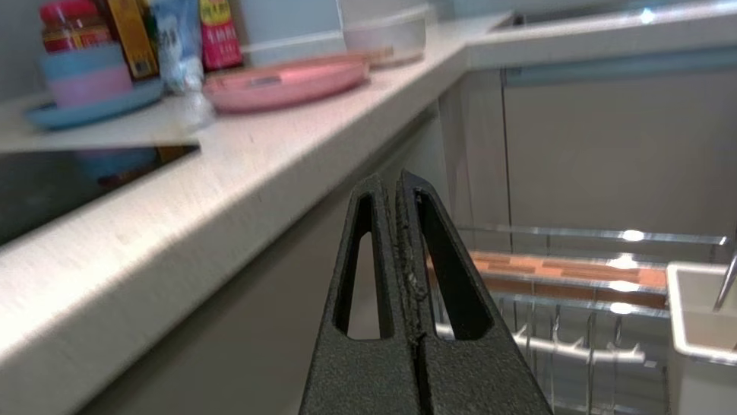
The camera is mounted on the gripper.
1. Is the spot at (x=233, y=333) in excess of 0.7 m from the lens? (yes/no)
no
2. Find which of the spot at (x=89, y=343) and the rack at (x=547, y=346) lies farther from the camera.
The rack at (x=547, y=346) lies farther out.
